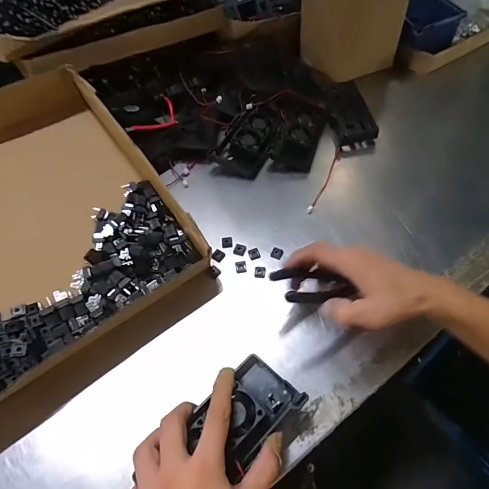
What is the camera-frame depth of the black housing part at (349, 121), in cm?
58.0
